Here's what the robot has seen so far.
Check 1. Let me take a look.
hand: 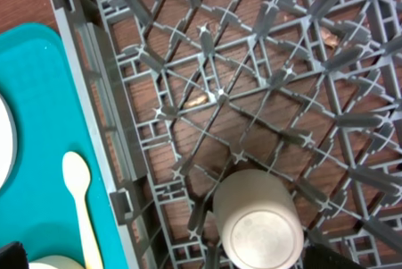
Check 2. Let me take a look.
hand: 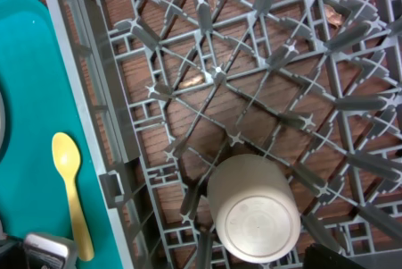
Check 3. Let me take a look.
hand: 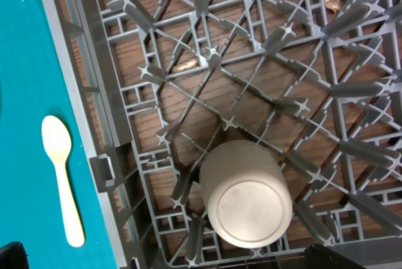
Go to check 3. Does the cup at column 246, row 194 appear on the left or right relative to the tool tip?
Right.
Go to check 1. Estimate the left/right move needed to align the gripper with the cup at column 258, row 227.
Right by 6.5 centimeters.
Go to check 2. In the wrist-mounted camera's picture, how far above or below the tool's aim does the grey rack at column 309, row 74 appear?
Up by 2.4 centimeters.
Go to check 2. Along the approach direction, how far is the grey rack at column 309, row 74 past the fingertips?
21.2 centimeters.
